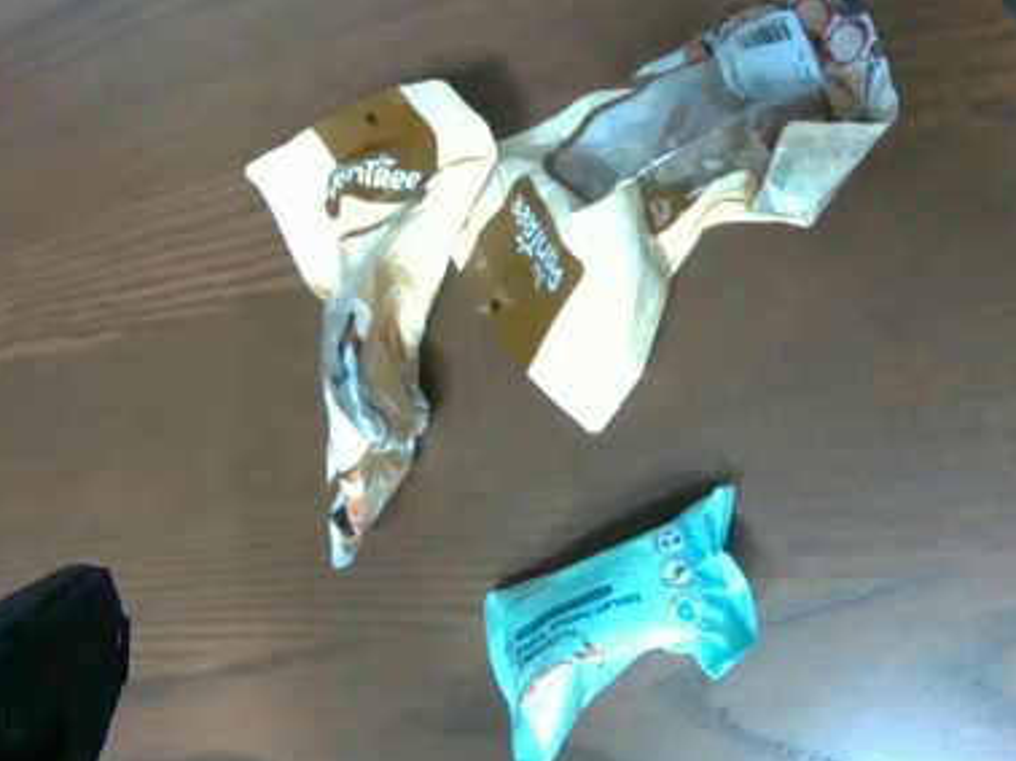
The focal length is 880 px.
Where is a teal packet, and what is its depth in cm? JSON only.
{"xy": [651, 595], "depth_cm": 33.8}
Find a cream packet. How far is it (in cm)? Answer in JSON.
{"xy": [740, 125], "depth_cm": 36.0}
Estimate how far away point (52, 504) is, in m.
0.51
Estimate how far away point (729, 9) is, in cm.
42.0
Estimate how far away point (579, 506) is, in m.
0.40
